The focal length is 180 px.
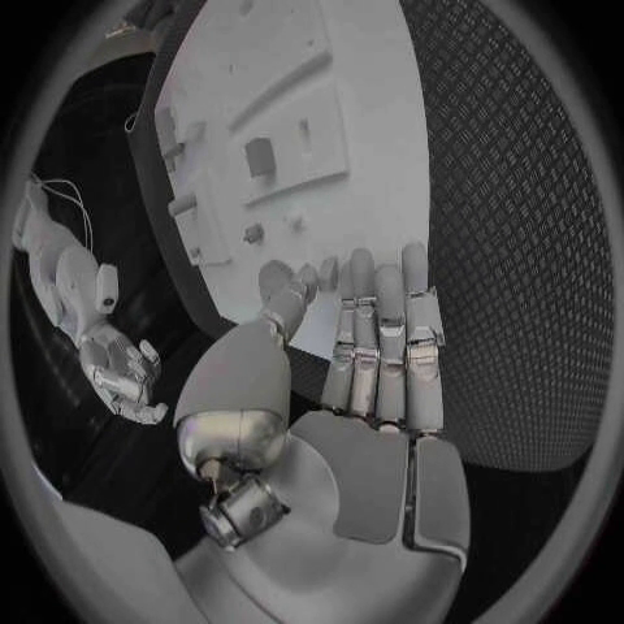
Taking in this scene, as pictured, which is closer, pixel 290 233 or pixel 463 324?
pixel 463 324

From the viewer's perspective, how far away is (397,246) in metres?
0.11

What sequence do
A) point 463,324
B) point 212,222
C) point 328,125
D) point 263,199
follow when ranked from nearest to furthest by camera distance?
point 328,125
point 463,324
point 263,199
point 212,222

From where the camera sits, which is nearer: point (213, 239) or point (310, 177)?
point (310, 177)

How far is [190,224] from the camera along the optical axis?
222 mm

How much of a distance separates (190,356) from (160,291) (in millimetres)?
434

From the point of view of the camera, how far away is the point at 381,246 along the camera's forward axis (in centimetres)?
11.9

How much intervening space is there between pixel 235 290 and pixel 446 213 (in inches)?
10.80

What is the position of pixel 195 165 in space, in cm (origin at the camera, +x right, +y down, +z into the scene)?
(-16.1, -15.8, 17.2)

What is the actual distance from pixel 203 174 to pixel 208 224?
0.05m

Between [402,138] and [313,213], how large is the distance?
0.08 metres

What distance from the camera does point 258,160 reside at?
0.344ft

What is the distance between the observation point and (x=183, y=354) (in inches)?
43.12

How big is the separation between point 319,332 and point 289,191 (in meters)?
0.12

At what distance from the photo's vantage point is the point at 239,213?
0.563ft

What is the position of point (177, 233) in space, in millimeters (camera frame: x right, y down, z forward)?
(-311, -141, 308)

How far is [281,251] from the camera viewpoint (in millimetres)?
170

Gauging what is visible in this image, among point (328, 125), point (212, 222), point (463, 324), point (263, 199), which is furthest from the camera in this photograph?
point (212, 222)

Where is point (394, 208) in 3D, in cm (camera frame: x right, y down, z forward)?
(5.3, -5.5, 10.1)

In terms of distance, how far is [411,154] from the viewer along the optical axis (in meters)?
0.08

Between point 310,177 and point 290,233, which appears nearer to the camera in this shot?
point 310,177

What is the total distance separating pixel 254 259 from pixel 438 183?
191 millimetres

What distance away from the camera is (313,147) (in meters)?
0.10
